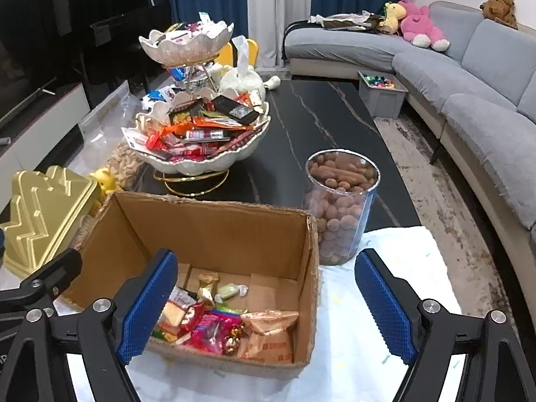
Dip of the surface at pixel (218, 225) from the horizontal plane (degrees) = 90 degrees
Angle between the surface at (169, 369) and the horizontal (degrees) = 0 degrees
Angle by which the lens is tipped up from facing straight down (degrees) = 45 degrees
